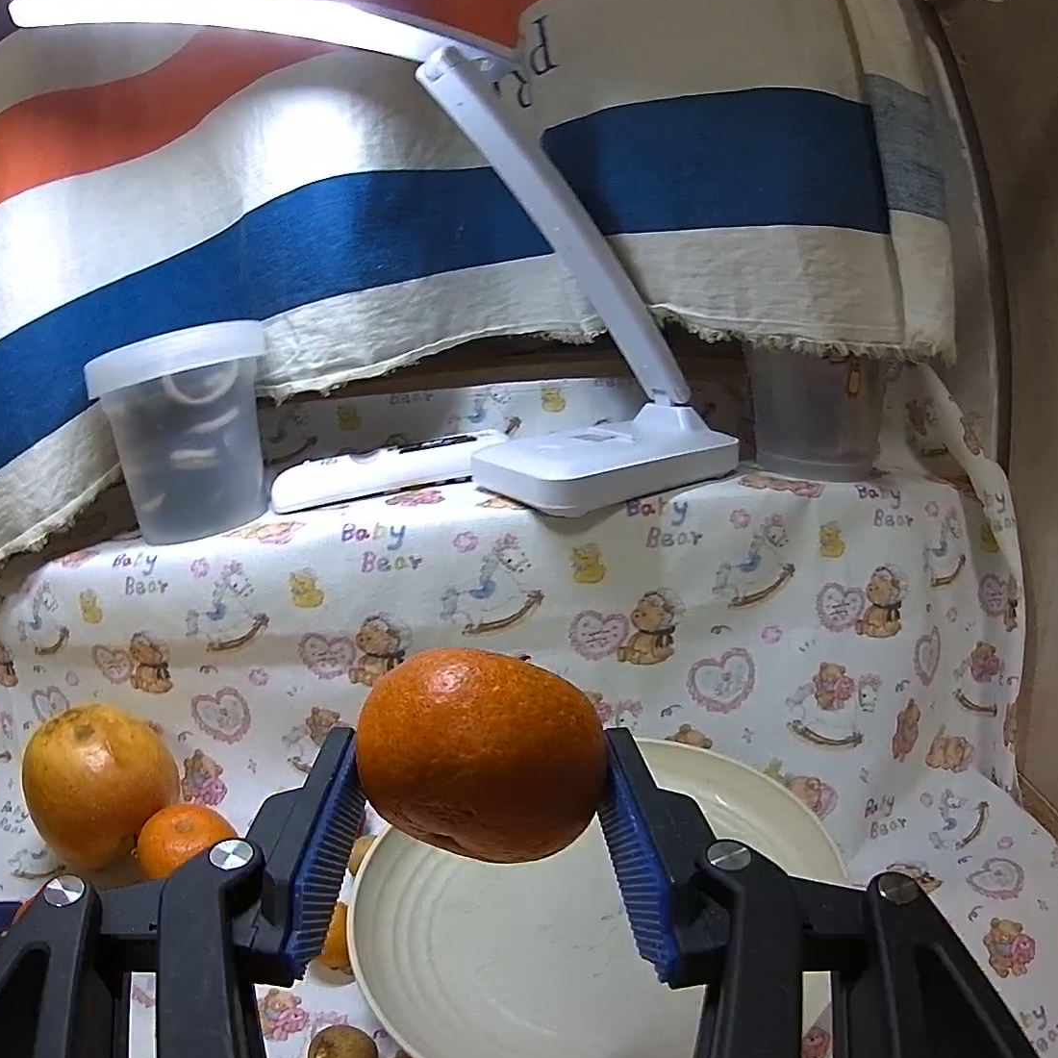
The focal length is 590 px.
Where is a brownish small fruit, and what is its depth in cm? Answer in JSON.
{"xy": [343, 1057], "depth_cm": 14.2}
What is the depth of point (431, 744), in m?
0.09
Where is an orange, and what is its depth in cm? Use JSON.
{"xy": [482, 753], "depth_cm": 9.3}
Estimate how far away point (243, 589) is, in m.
0.27
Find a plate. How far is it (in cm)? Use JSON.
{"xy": [509, 979], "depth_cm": 18.5}
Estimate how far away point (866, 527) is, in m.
0.26
